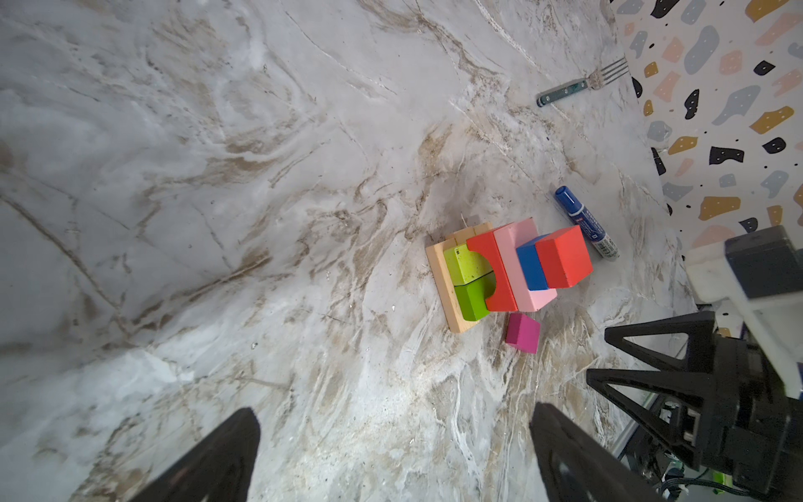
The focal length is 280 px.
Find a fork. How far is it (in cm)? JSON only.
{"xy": [603, 75], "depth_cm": 43.6}
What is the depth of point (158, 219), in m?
0.167
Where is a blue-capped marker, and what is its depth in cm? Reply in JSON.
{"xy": [578, 213], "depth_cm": 35.3}
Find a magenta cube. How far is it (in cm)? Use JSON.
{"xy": [522, 328], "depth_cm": 28.2}
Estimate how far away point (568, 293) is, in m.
0.346
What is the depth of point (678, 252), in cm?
52.0
